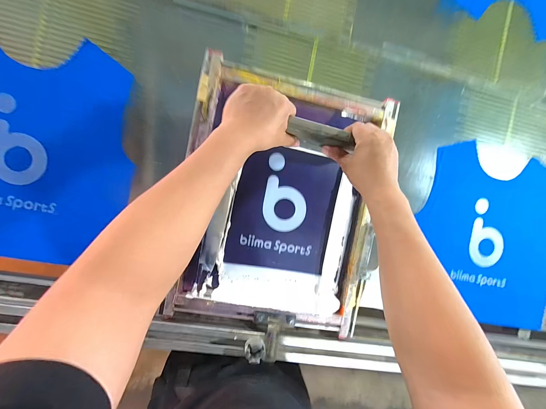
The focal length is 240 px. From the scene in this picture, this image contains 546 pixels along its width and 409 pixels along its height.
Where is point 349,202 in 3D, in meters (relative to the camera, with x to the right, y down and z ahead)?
(0.161, -0.005, 0.515)

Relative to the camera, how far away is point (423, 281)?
10.58 inches

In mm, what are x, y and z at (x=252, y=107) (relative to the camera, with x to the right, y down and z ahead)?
(-27, -132, 333)

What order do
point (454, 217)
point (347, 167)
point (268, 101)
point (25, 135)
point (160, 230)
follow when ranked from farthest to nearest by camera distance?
point (454, 217)
point (25, 135)
point (347, 167)
point (268, 101)
point (160, 230)

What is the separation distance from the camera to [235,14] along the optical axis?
1.600ft

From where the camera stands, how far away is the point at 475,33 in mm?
546

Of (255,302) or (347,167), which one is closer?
(347,167)

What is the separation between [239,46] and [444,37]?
44.7 cm

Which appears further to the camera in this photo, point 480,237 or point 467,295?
point 467,295

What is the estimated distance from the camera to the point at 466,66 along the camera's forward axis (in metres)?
0.550

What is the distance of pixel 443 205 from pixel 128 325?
0.623 metres

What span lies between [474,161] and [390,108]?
0.250 m

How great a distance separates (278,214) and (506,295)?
65.9cm

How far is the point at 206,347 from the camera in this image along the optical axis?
1.561ft

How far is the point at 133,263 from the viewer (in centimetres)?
21.3

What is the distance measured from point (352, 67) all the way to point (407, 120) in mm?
171

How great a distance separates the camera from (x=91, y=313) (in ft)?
0.577

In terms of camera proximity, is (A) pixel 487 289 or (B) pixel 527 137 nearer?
(B) pixel 527 137

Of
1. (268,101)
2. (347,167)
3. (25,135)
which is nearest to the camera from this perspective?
(268,101)

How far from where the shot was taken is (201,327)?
0.468 meters

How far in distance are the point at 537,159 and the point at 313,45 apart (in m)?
0.593

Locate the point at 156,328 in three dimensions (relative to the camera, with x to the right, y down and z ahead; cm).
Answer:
(-21.2, 22.5, 44.4)

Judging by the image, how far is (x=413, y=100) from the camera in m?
0.540
